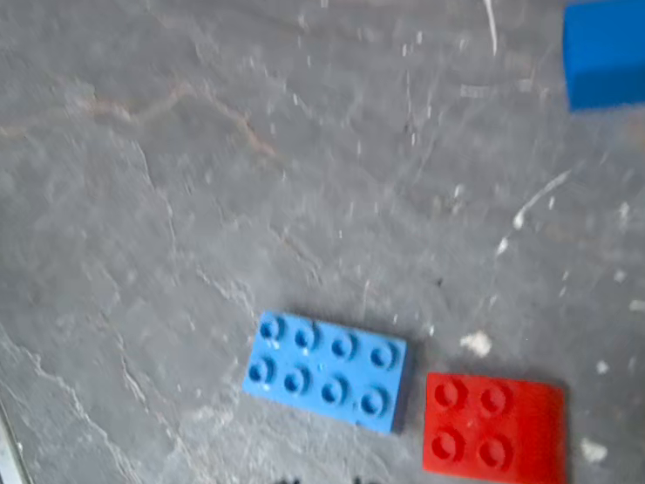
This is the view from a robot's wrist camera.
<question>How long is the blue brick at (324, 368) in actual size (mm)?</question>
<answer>around 62 mm</answer>
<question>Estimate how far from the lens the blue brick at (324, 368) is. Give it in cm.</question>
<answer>23.1 cm, roughly.</answer>
